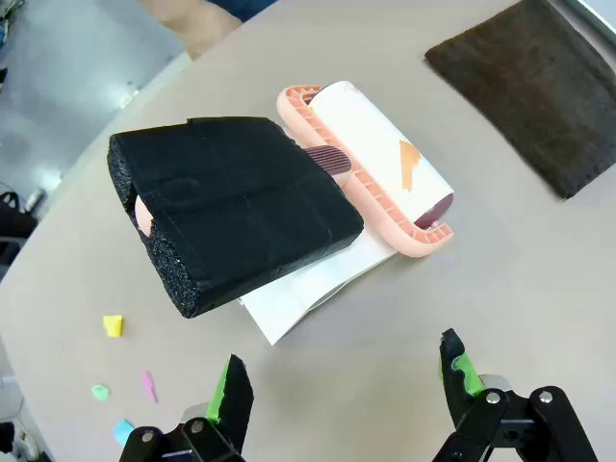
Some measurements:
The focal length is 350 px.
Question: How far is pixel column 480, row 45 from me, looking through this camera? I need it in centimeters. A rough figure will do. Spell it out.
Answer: Twenty-six centimetres

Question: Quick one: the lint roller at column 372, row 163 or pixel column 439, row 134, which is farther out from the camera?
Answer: Pixel column 439, row 134

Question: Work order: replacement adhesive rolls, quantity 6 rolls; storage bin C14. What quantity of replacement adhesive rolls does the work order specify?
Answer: The work order specifies 6 rolls.

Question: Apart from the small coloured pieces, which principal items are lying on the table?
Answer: Pink-framed roller, black block, white paper, brown cloth.

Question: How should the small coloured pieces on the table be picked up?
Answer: Gently, one at a time.

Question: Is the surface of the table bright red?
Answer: No, the surface of the table is a pale greyish beige.

